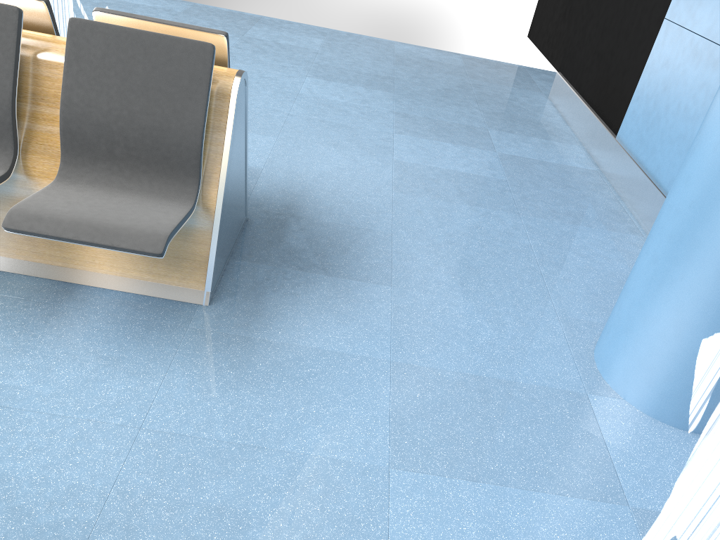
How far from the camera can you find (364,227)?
310cm

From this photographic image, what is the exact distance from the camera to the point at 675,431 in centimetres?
221

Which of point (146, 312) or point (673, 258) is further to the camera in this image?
point (146, 312)

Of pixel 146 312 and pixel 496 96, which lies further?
pixel 496 96

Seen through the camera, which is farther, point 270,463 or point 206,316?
point 206,316

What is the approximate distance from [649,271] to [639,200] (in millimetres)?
1804

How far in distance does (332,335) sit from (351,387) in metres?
0.28

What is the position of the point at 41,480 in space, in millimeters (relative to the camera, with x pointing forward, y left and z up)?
(1617, 827, -546)

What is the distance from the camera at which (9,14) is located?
2078 mm

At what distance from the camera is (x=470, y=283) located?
2.82 meters

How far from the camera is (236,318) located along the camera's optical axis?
2323mm

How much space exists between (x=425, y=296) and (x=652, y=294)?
896mm

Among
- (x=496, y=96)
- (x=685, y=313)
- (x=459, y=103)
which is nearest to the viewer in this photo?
(x=685, y=313)

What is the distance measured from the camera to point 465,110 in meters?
5.14

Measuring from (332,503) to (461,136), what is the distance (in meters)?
3.38

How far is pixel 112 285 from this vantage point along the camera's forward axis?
2333mm

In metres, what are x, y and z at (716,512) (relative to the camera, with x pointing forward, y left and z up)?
(1.08, -0.62, -0.42)

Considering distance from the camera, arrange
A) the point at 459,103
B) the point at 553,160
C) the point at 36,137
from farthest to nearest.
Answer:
the point at 459,103, the point at 553,160, the point at 36,137

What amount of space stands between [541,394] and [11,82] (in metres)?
2.14

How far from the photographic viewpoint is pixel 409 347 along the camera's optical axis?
235cm

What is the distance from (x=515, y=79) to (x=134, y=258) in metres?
5.10

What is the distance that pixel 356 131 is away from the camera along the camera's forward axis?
4262 millimetres

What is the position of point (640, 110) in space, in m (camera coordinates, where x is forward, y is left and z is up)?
(4.06, -1.82, 1.04)
